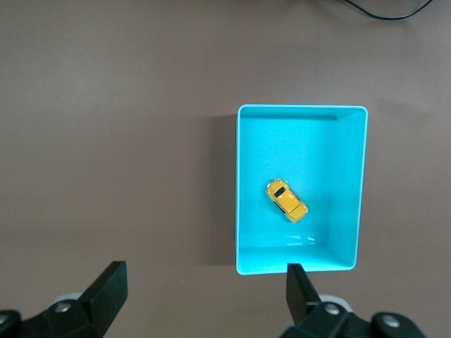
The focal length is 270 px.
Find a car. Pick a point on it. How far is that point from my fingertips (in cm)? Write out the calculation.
Where the fingertips would meet: pixel (209, 269), depth ≈ 16.4 cm
Car: pixel (287, 201), depth ≈ 57.9 cm
Forward = object depth - fingertip depth = 57.9 - 16.4 = 41.5 cm
Right of the fingertips ≈ 13.8 cm
Down from the fingertips ≈ 0.6 cm
Straight-line distance = √(forward² + right² + down²) = √(41.5² + 13.8² + 0.6²) = 43.7 cm
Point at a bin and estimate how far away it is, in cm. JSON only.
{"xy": [352, 141], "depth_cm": 54.3}
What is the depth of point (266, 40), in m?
0.561
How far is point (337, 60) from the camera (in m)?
0.579
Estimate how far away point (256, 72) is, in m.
0.569
